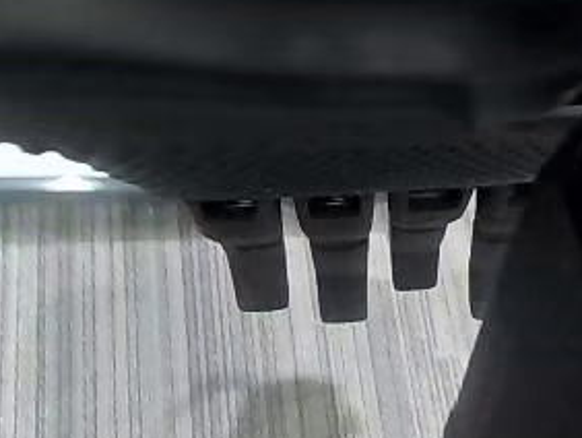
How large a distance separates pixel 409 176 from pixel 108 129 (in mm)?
36

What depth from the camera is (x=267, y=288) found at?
0.168 m

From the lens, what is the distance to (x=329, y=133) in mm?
71

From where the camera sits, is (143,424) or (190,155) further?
(143,424)

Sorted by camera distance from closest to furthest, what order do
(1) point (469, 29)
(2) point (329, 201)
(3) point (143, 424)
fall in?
(1) point (469, 29) → (2) point (329, 201) → (3) point (143, 424)

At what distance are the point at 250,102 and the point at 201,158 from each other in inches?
0.58

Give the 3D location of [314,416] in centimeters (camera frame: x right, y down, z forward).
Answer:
(2.1, 16.9, 53.2)

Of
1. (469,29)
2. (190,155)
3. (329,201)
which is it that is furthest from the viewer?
(329,201)

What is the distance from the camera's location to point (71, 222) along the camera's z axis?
562 mm

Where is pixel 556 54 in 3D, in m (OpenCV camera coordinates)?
(0.024, -0.015, 0.055)

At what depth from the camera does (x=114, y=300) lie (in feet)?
1.783

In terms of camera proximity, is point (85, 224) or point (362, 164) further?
point (85, 224)

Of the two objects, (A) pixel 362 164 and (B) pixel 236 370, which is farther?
(B) pixel 236 370

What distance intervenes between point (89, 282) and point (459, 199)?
46.6 cm

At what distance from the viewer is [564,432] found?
0.194 feet

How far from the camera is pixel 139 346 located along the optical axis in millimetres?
533

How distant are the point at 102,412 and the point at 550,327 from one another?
500 mm

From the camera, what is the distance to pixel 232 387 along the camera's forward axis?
53.3cm

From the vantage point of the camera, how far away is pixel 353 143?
7.3 centimetres

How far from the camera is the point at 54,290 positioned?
0.540m

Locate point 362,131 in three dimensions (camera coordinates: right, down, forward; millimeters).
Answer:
(8, -10, 70)

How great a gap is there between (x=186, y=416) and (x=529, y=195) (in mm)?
488
